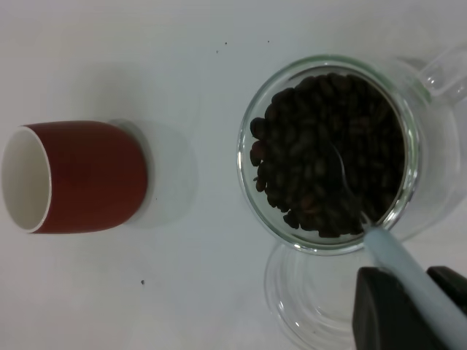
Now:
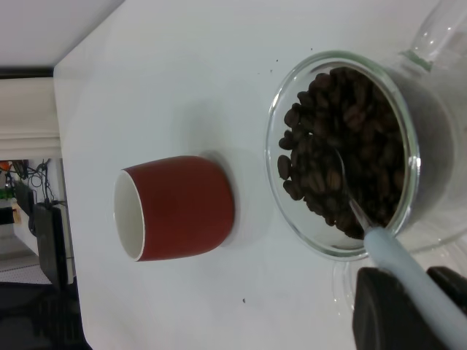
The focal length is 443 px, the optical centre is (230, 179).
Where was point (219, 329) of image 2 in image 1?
[103, 310]
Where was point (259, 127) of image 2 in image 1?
[192, 106]
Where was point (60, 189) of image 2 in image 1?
out of view
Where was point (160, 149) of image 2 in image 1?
[52, 108]
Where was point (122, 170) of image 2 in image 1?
[22, 127]
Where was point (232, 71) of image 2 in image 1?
[167, 41]
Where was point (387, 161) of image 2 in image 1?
[380, 168]
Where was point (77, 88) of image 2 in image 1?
out of view
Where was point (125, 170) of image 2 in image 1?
[28, 127]
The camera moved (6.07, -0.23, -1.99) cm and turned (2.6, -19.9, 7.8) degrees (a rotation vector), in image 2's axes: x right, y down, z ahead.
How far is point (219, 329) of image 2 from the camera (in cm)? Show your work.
Same point in image 1: (103, 310)
Lens distortion: small
Corrected for the turn = (103, 310) rotated by (-2.6, 19.9, -7.8) degrees = (279, 333)
Disparity in x = 279 - 219 = 60 px
Pixels from centre = 279 - 230 = 49 px
Depth = (focal length × move right - pixels from centre × move ahead) / disparity = (443 × 6.07 - 49 × (-1.99)) / 60 = (2689.01 - (-97.51)) / 60 = 2786.52 / 60 = 46.4 cm
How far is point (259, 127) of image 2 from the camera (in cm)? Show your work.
Same point in image 1: (192, 106)
Lens distortion: small
Corrected for the turn = (192, 106) rotated by (-2.6, 19.9, -7.8) degrees = (339, 120)
Disparity in x = 339 - 259 = 80 px
Pixels from centre = 339 - 230 = 109 px
Depth = (focal length × move right - pixels from centre × move ahead) / disparity = (443 × 6.07 - 109 × (-1.99)) / 80 = (2689.01 - (-216.91)) / 80 = 2905.92 / 80 = 36.3 cm
